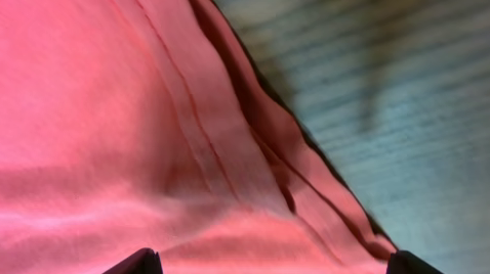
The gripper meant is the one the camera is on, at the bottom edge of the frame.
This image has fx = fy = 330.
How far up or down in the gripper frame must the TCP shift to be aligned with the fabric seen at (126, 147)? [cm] Shift 2.0 centimeters up to line up.
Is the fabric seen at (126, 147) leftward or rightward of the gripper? The answer is left.
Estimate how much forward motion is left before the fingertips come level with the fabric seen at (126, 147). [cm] About 3.9 centimeters.
